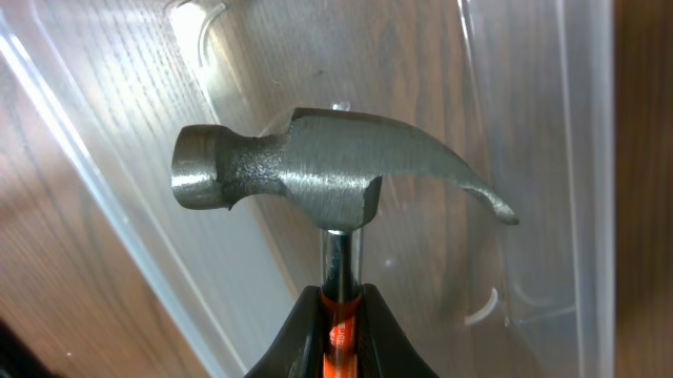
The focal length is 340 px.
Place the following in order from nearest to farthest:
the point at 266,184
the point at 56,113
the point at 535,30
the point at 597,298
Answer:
1. the point at 266,184
2. the point at 535,30
3. the point at 56,113
4. the point at 597,298

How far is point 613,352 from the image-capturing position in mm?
283

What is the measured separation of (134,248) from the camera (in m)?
0.266

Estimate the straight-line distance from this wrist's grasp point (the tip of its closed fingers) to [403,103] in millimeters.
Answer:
151

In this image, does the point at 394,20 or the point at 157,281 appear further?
the point at 157,281

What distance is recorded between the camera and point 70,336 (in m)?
0.311

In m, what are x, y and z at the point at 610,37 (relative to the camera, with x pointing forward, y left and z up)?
(0.189, -0.155, 0.084)

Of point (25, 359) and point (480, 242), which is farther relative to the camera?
point (25, 359)

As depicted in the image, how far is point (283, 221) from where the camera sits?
248 mm

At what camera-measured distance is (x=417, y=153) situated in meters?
0.072

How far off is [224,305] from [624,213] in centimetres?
30.6

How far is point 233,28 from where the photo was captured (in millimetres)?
198

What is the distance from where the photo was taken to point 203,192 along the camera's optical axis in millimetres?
73

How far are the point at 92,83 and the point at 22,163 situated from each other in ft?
0.288

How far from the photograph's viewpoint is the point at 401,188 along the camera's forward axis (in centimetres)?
23.3

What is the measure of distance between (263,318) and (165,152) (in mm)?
157

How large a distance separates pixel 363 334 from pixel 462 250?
197mm

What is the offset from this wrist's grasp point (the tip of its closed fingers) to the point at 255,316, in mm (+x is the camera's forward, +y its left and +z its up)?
(194, 66, -75)

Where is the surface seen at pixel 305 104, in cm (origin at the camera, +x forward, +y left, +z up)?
(21.3, 1.7, 5.2)

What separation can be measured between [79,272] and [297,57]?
0.827 feet

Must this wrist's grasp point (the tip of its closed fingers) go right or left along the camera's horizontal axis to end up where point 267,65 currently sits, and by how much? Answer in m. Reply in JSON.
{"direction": "left", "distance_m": 0.039}

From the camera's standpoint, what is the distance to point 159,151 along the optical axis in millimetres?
232

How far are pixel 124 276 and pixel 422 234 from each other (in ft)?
0.792

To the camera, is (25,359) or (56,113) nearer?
(56,113)

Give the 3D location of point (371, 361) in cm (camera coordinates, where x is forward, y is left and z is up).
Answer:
(6.5, -0.7, -3.3)

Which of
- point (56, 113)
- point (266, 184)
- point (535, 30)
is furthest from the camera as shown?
point (56, 113)

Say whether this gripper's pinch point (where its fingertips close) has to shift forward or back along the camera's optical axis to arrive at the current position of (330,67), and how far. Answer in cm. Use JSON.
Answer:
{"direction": "forward", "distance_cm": 10.9}
